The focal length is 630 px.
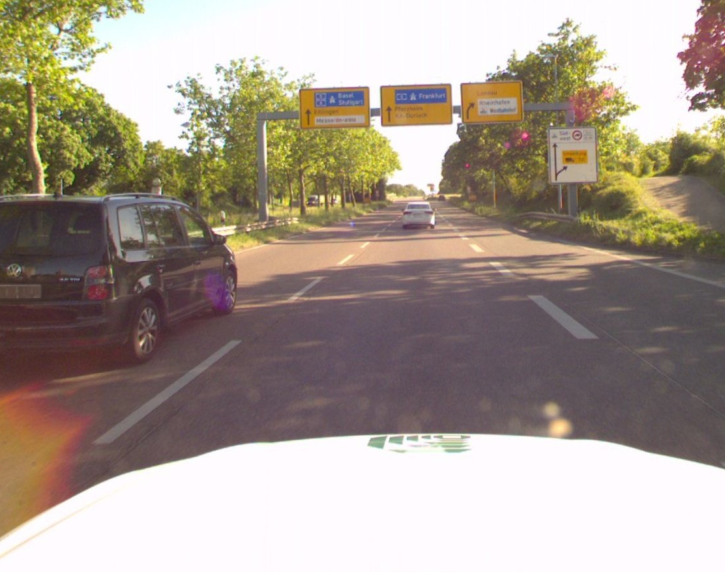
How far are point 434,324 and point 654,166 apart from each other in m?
48.7

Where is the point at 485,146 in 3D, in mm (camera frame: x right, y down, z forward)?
(12291, -13646, 60519)

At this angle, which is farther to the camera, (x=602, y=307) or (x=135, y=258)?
(x=602, y=307)

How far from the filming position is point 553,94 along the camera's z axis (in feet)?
121

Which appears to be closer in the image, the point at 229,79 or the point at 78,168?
the point at 229,79

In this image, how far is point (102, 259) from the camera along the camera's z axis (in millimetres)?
5710

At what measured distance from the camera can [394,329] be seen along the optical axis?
7.64 metres

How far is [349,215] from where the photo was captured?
179 ft

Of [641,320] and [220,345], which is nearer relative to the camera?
[220,345]

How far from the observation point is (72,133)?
56359 mm

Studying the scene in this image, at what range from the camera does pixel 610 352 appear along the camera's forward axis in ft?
21.0

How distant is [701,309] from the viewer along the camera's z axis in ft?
27.9

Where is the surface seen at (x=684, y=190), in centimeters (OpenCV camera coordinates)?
(1421, -409, 2642)

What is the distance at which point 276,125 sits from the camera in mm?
37928

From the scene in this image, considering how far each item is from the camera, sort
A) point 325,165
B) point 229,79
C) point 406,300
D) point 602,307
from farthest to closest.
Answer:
point 325,165 > point 229,79 > point 406,300 > point 602,307

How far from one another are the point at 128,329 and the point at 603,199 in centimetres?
2481

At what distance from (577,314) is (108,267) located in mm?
5875

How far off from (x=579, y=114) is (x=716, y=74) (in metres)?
18.8

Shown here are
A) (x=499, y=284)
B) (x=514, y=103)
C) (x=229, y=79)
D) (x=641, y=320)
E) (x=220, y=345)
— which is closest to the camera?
(x=220, y=345)

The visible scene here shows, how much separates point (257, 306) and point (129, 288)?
3680mm

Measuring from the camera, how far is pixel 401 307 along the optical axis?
933 cm

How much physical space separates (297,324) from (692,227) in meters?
14.5

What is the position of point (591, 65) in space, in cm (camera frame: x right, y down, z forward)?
(1410, -1328, 3634)
